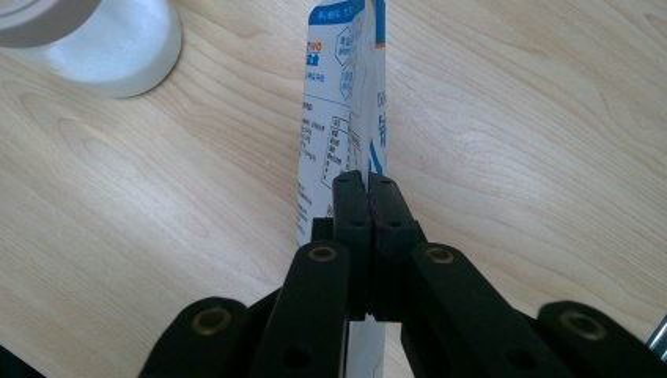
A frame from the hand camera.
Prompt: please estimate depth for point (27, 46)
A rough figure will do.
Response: 0.15m.

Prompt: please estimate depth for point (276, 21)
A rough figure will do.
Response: 0.23m.

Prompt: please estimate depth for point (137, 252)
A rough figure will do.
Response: 0.22m.

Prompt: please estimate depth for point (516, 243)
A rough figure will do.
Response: 0.23m.

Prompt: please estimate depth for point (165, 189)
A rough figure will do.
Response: 0.22m.

